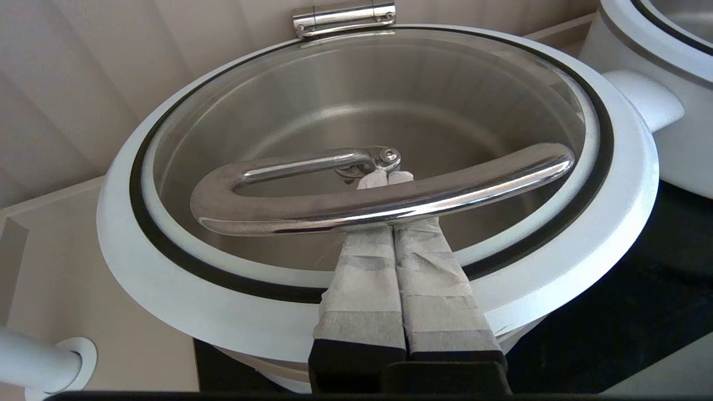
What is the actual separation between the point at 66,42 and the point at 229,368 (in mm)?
350

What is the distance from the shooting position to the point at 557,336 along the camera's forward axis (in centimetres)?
30.0

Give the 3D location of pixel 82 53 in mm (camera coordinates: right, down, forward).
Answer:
(-277, -153, 366)

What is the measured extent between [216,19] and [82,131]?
194 mm

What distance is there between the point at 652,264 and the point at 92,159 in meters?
0.599

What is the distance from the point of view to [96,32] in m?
0.362

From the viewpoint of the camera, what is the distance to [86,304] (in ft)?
1.130

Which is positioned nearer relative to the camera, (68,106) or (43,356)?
(43,356)

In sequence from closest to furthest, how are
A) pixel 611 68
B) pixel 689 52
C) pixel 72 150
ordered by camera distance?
pixel 689 52 → pixel 611 68 → pixel 72 150

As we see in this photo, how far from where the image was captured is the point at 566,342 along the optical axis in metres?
0.296

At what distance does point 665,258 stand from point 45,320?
0.580 meters

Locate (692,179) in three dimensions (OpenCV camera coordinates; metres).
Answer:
(0.315, -0.024, 0.340)

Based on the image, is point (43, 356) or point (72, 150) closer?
point (43, 356)

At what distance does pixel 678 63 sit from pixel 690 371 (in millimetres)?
234

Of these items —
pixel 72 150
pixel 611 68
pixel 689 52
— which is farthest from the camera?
pixel 72 150

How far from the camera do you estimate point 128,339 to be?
0.320 meters

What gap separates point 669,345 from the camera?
29.3 cm

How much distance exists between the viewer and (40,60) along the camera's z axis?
0.356 metres

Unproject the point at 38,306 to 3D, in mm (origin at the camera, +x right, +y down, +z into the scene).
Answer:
(-306, 98, 348)

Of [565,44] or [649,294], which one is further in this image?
[565,44]

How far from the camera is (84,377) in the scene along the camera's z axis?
30.1 cm

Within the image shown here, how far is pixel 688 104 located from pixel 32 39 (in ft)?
1.911

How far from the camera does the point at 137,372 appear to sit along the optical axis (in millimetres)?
302
